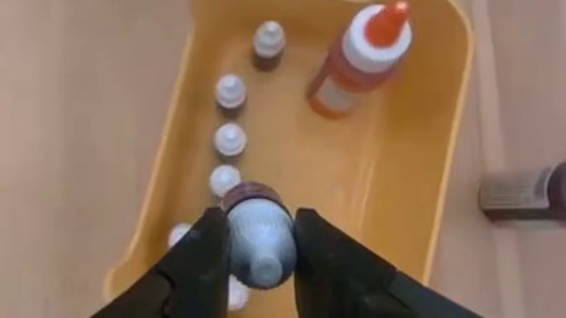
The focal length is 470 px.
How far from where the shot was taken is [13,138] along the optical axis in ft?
0.943

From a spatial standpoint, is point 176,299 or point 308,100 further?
point 308,100

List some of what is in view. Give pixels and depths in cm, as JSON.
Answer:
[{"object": "white cap", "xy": [259, 231], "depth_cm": 10.0}, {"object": "bigger orange-tipped bottle", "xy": [359, 57], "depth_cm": 22.0}]

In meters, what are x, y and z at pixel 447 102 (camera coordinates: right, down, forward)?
(0.079, -0.028, 0.246)

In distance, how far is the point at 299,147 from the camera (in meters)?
0.306

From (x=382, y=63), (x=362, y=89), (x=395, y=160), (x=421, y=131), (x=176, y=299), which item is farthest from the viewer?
(x=395, y=160)

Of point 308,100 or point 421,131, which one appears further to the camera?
point 308,100

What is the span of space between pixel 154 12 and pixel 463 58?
0.192m

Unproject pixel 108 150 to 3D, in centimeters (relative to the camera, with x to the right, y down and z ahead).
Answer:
(-11.3, -0.6, 29.3)

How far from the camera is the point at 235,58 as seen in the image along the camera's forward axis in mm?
308

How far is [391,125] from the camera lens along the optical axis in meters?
0.303

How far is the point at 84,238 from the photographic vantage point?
28.4 centimetres

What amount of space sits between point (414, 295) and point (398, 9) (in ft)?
0.510

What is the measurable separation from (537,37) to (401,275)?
31.0cm

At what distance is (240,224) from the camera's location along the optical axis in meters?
0.103

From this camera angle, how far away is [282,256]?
9.8 cm

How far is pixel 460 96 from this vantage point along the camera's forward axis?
236 millimetres

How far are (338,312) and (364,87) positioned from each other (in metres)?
0.181
